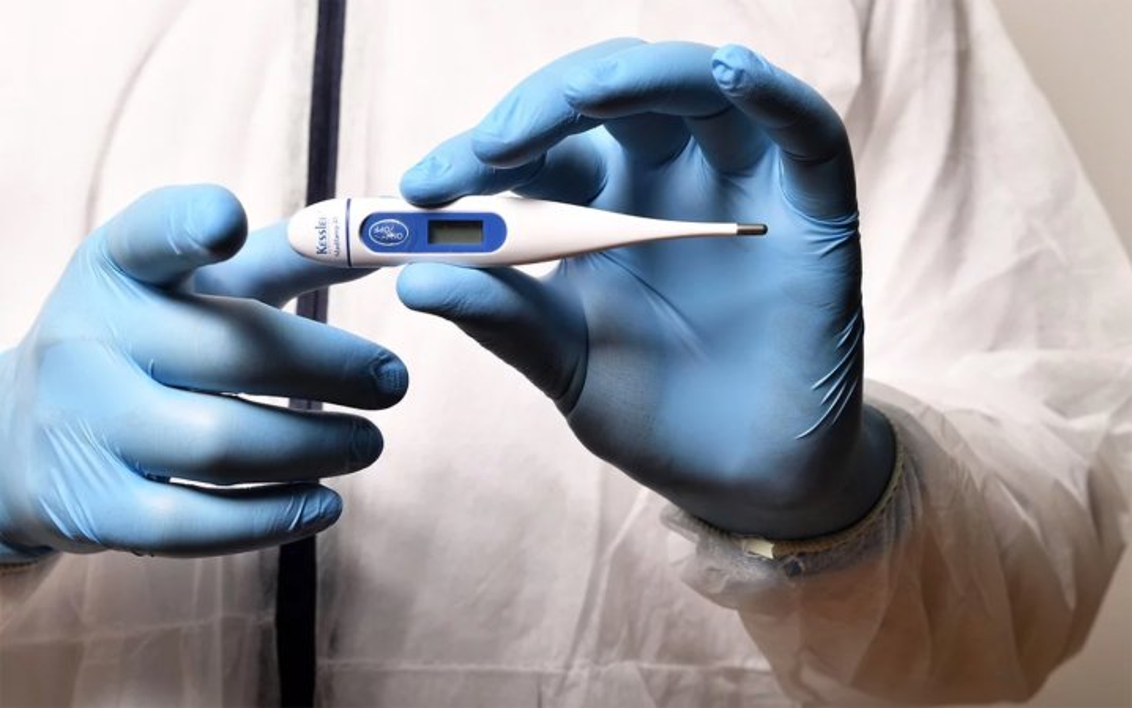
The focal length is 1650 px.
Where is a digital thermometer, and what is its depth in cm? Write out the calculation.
Position in the image: (476, 234)
Edge pixels: (287, 234), (765, 229)
Span in pixels = √((765 − 287)² + (234 − 229)²) = 478 px
Physical span ≈ 12.5 cm
Distance = focal length × physical span / span in pixels = 1650 × 12.5 / 478 = 43.1 cm
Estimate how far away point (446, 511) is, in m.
0.540
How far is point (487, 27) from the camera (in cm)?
56.5
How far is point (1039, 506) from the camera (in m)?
0.555
